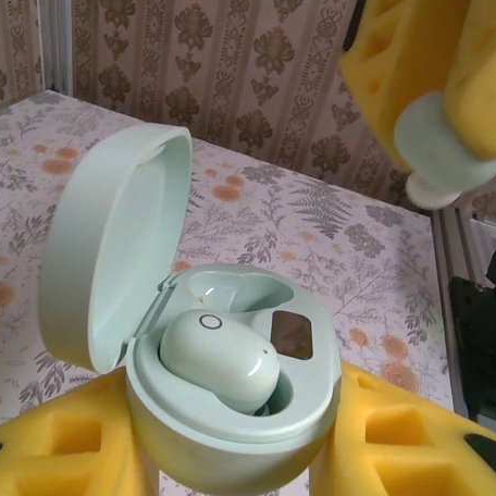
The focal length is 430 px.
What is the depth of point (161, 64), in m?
0.750
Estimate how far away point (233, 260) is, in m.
0.502
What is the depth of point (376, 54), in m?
0.101
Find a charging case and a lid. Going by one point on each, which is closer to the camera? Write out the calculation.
Charging case: at (109, 297), depth ≈ 8.2 cm
Lid: at (87, 277), depth ≈ 5.4 cm
Depths: 5.4 < 8.2
Answer: lid
